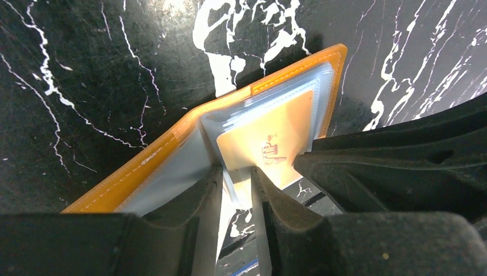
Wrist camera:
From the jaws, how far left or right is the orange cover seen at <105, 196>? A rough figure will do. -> 6 centimeters left
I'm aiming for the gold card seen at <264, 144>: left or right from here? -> right
